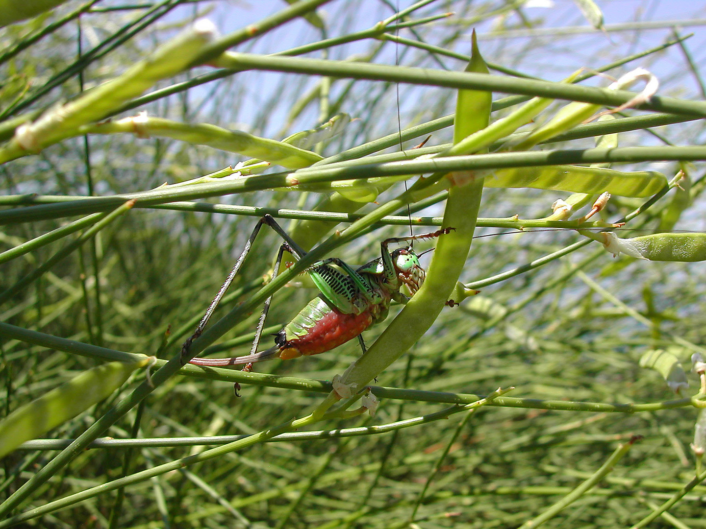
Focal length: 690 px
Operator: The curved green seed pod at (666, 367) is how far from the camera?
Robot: Approx. 16.5 centimetres
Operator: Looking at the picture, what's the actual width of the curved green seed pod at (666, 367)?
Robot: Approx. 0.6 centimetres
